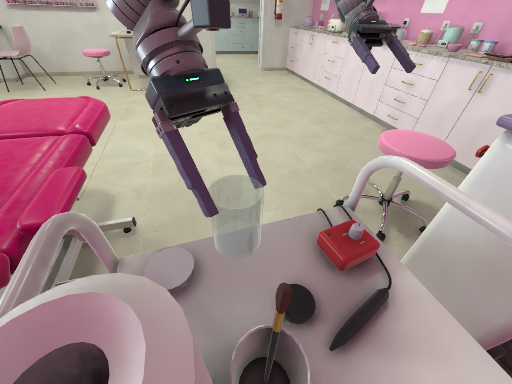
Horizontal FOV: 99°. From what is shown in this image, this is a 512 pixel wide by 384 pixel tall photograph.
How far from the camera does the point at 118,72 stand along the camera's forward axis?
172.50 inches

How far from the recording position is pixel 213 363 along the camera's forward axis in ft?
0.900

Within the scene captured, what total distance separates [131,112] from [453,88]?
3.506 m

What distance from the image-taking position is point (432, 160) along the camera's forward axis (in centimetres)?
111.5

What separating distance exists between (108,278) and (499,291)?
91.8cm

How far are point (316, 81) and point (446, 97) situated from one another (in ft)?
7.702

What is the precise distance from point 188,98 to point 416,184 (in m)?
2.182

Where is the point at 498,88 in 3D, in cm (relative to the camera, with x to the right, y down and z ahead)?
(183.5, -78.3, 167.5)

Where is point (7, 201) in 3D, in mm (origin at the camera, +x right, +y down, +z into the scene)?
(-687, 26, 612)

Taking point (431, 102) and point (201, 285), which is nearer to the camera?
point (201, 285)

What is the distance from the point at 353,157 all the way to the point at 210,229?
1584 mm

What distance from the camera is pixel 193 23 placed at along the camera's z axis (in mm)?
184

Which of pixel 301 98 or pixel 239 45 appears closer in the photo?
pixel 301 98

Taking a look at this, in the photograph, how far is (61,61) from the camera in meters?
4.055

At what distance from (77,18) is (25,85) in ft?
4.675

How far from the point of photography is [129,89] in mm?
3668

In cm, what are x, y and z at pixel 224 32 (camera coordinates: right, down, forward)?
(-90.5, -458.4, 636.3)

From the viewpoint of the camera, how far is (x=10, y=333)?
0.091m

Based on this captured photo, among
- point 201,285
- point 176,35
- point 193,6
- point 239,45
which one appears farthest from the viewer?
point 239,45

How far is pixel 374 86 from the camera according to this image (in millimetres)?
2772

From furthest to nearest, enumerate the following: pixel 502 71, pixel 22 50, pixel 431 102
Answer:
pixel 22 50, pixel 431 102, pixel 502 71

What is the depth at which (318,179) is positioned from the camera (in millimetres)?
1883
